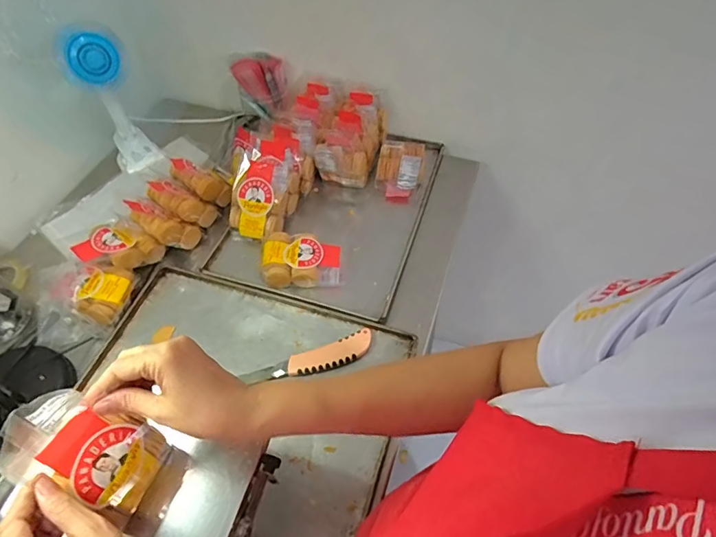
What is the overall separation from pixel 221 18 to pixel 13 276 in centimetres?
60.9

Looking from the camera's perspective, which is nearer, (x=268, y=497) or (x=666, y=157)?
(x=268, y=497)

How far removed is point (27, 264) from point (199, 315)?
33.8 cm

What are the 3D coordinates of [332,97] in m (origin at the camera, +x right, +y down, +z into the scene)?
(-0.047, -0.322, 0.861)

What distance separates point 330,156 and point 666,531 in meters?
0.70

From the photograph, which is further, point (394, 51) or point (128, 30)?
point (128, 30)

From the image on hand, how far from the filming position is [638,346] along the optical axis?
0.780ft

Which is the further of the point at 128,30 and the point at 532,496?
the point at 128,30

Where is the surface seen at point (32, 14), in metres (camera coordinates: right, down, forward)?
(-0.566, -0.442, 0.798)

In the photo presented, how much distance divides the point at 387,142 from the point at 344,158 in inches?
6.41

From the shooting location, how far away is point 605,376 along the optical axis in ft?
0.81

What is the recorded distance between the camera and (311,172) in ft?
2.73

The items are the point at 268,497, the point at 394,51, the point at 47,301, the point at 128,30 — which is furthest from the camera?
the point at 128,30

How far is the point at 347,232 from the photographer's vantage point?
84.3 cm

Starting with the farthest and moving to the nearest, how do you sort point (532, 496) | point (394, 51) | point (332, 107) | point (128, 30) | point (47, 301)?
1. point (128, 30)
2. point (332, 107)
3. point (394, 51)
4. point (47, 301)
5. point (532, 496)

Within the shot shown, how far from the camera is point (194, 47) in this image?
968 mm

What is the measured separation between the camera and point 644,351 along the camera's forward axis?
232 millimetres

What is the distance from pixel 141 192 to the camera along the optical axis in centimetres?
77.8

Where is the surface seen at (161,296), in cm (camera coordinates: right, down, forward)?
(-31.5, 4.5, 73.3)

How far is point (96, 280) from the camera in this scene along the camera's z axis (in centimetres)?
71.4

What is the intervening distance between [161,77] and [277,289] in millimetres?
641

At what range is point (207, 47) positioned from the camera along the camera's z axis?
3.155 ft

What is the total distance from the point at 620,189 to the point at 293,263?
560mm
